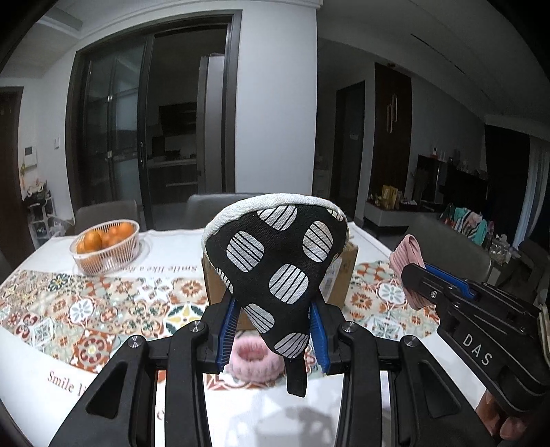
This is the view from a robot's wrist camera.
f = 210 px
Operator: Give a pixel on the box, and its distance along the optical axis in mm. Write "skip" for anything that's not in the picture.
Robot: (340,279), 322 millimeters
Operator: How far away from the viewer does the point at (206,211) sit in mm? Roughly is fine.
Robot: 765 millimeters
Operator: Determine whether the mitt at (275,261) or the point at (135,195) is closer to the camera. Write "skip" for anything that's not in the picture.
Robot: the mitt at (275,261)
